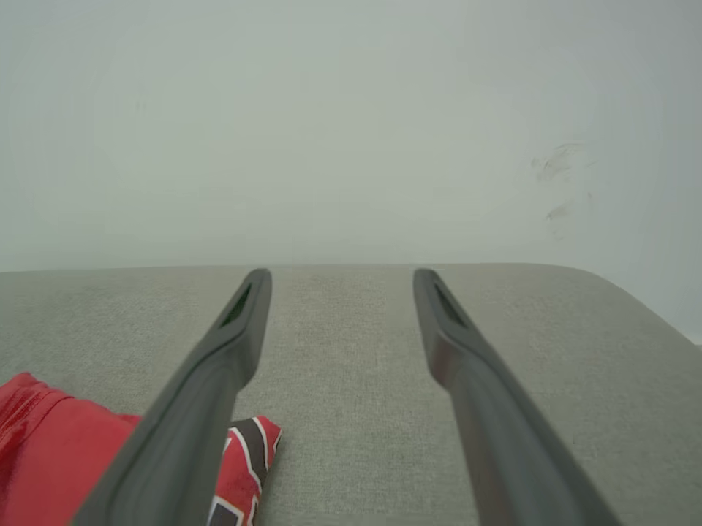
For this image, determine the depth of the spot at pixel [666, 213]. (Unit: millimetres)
Roughly 656 millimetres.
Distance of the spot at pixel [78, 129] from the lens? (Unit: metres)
Approximately 0.651 metres.
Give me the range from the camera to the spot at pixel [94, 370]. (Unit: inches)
Close to 12.5 inches.
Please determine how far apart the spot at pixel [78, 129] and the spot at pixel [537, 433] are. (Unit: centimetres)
85.5 centimetres
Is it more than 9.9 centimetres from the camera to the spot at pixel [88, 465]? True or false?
true
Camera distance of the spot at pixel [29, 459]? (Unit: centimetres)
It's roughly 20.3 centimetres from the lens.
